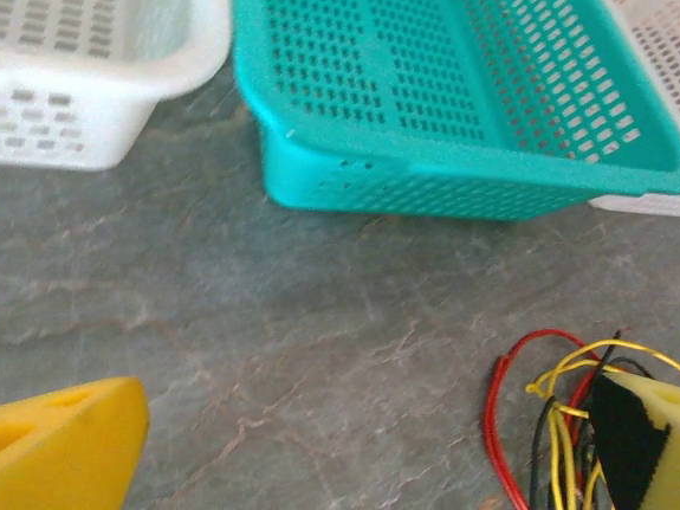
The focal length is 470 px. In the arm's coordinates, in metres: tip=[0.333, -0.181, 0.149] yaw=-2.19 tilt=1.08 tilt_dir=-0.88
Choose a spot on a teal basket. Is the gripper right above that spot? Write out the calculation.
Teal basket: at (434, 78)
Where the gripper would land: (232, 463)
Gap right in the picture ≈ 0.119 m
Gap up in the picture ≈ 0.284 m
Picture right, in the arm's axes = (cos(yaw), sin(yaw)) = (cos(-2.19), sin(-2.19)) = (-0.580, -0.814)
Picture up, in the arm's axes = (-sin(yaw), cos(yaw)) = (0.814, -0.580)
Move = gap right × picture right + gap up × picture up = 0.119 × (-0.580, -0.814) + 0.284 × (0.814, -0.580) = (0.162, -0.262) m
Target = tip + move = (0.333, -0.181) + (0.162, -0.262) = (0.495, -0.443) m
Length of the move = √(0.162² + (-0.262)²) = 0.308 m
Lined up (within 0.02 m)? 0.308 ≥ 0.02, so no
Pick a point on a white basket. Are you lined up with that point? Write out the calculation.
White basket: at (103, 30)
Where the gripper would land: (232, 463)
Gap right in the picture ≈ -0.109 m
Gap up in the picture ≈ 0.221 m
Picture right, in the arm's axes = (cos(yaw), sin(yaw)) = (cos(-2.19), sin(-2.19)) = (-0.580, -0.814)
Picture up, in the arm's axes = (-sin(yaw), cos(yaw)) = (0.814, -0.580)
Move = gap right × picture right + gap up × picture up = -0.109 × (-0.580, -0.814) + 0.221 × (0.814, -0.580) = (0.243, -0.039) m
Target = tip + move = (0.333, -0.181) + (0.243, -0.039) = (0.576, -0.220) m
Length of the move = √(0.243² + (-0.039)²) = 0.246 m
Lined up (within 0.02 m)? 0.246 ≥ 0.02, so no
